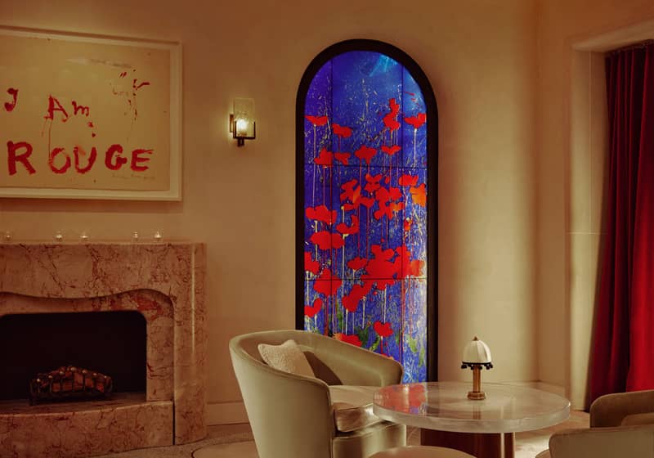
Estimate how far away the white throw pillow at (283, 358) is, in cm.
369.9
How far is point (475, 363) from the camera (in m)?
3.17
